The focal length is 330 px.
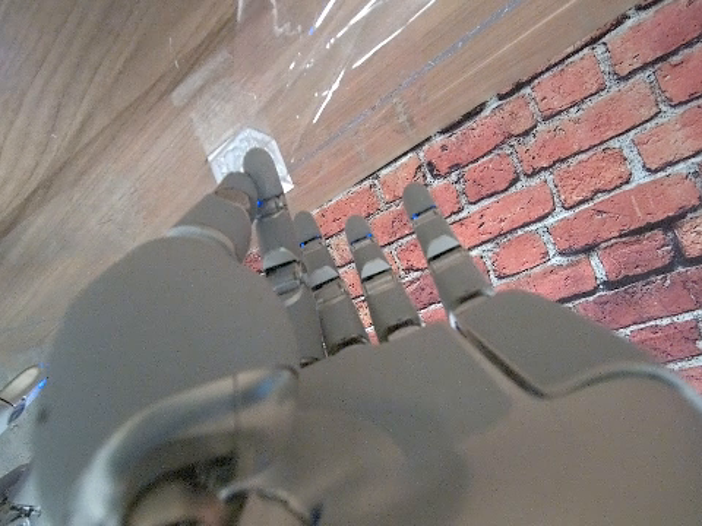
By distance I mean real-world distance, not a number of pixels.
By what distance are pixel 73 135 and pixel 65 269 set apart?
0.27 meters

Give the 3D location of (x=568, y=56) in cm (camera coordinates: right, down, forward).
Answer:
(33.5, -29.7, 56.1)

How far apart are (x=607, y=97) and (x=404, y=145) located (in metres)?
0.30

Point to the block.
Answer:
(243,154)

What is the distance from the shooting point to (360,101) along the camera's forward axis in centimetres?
36.9

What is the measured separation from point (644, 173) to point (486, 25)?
374mm

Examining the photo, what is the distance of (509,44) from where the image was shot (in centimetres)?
42.9

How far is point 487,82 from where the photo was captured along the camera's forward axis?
515mm

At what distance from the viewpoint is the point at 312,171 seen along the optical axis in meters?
0.50

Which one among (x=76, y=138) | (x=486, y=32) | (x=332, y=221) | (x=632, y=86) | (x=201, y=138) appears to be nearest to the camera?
(x=76, y=138)

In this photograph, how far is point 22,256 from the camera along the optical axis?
1.014 ft

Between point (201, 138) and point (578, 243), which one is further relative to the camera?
point (578, 243)

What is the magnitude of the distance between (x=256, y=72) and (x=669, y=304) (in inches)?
26.50

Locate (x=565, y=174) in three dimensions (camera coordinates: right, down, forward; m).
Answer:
(0.345, -0.132, 0.580)

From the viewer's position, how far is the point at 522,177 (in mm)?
600

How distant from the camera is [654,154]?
543 mm

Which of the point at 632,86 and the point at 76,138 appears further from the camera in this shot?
the point at 632,86

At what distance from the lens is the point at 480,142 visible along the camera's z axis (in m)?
0.61
